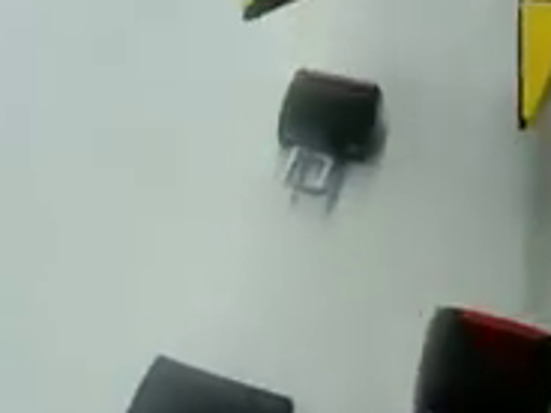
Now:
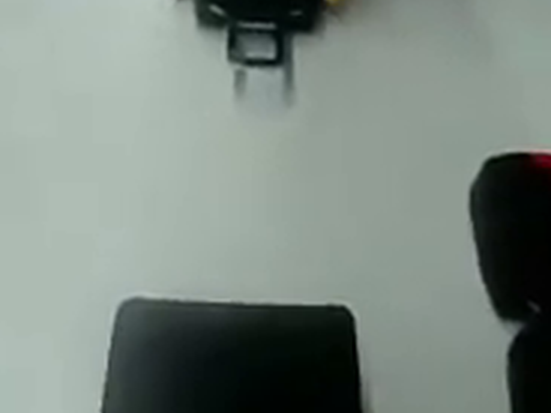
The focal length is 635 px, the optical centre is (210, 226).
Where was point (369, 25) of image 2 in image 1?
[415, 167]
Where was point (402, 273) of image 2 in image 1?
[361, 378]
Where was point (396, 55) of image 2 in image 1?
[429, 200]
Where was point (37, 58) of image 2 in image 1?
[150, 151]
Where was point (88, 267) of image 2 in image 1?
[146, 324]
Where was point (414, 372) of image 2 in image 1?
out of view
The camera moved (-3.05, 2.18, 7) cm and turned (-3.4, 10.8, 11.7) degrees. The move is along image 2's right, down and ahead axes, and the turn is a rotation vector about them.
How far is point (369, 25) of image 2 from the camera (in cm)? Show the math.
Same point in image 1: (415, 167)
Lens distortion: too large to triangulate
Estimated depth ~ 25.1 cm
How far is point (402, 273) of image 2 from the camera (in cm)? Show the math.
Same point in image 1: (361, 378)
Lens distortion: too large to triangulate
Estimated depth ~ 16.7 cm
